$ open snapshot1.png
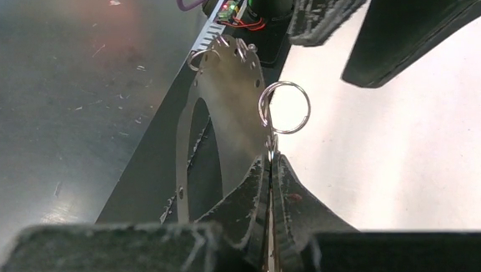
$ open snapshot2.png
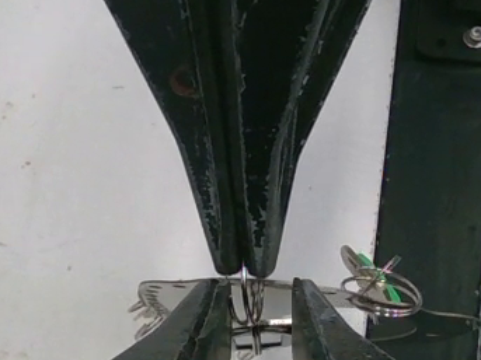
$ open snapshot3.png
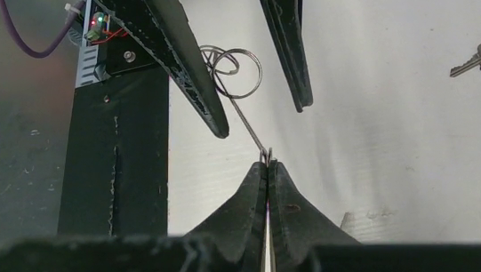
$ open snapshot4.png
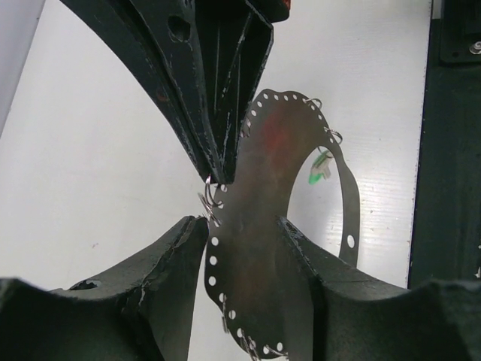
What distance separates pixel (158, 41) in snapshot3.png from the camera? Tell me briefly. Around 5.4 in.
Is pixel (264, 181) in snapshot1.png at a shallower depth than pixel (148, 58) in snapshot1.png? Yes
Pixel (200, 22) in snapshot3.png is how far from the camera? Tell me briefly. 17.5 in.
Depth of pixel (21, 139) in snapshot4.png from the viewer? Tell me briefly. Close to 23.7 in.
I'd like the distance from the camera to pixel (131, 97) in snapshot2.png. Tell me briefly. Looks like 15.2 in.
